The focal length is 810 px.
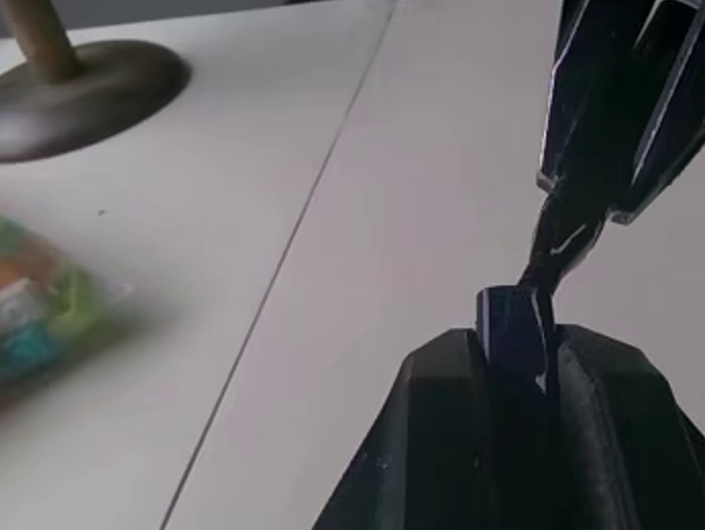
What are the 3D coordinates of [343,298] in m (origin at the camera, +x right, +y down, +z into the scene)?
(-0.003, 0.013, 0.313)

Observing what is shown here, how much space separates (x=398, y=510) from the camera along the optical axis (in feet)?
0.215

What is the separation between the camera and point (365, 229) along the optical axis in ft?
1.140

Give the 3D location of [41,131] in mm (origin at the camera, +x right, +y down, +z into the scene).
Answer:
(-172, -74, 468)

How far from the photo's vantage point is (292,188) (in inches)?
15.21

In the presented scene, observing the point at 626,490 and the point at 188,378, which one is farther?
the point at 188,378

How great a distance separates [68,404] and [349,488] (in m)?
0.246

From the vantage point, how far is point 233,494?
24.9 centimetres

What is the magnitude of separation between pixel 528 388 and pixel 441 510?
0.028 meters

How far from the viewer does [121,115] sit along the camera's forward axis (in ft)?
1.577

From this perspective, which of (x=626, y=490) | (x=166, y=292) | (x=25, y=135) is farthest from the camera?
(x=25, y=135)

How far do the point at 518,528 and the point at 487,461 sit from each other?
0.057 feet

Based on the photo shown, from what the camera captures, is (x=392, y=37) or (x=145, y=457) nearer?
(x=145, y=457)

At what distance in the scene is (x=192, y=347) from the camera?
0.307m

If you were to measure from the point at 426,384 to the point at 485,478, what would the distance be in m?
0.014

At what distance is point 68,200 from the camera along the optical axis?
1.375ft

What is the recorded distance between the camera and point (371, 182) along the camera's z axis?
377 mm

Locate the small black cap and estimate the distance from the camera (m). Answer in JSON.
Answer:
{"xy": [518, 341], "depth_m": 0.093}
